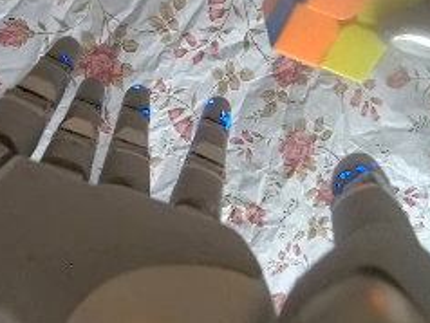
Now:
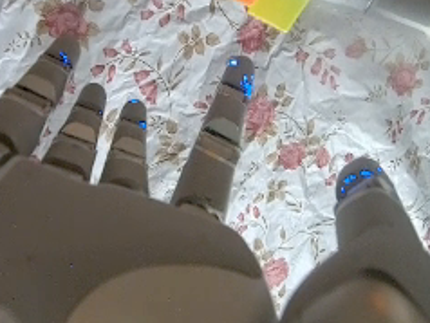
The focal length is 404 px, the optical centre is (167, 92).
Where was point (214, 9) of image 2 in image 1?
[248, 45]
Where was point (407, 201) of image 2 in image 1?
out of view
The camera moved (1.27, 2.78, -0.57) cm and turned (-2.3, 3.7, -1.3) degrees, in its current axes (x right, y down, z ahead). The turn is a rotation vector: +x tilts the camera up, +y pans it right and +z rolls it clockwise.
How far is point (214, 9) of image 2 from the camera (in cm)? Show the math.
Match in image 1: (248, 45)
Lens distortion: small, but non-square pixels can throw off triangulation
Depth: about 60.1 cm
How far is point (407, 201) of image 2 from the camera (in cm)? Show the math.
Match in image 1: out of view, so can't triangulate
Depth: about 77.6 cm
